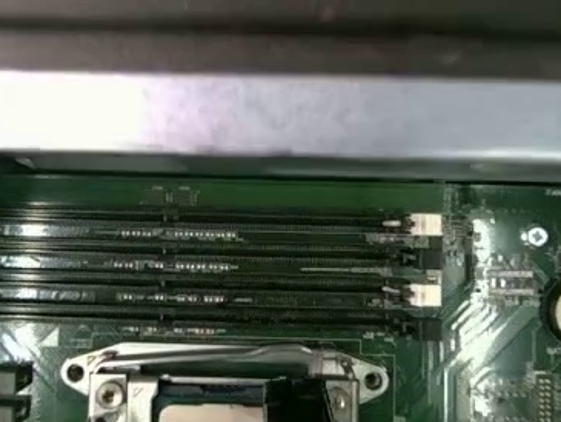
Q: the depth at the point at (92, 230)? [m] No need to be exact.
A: 0.20
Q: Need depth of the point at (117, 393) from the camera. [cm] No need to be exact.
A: 19
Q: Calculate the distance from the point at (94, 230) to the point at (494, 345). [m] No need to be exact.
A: 0.13
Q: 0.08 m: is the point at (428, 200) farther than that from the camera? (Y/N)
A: Y
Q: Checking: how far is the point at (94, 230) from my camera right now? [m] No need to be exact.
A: 0.20
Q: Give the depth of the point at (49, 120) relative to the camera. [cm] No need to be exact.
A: 5
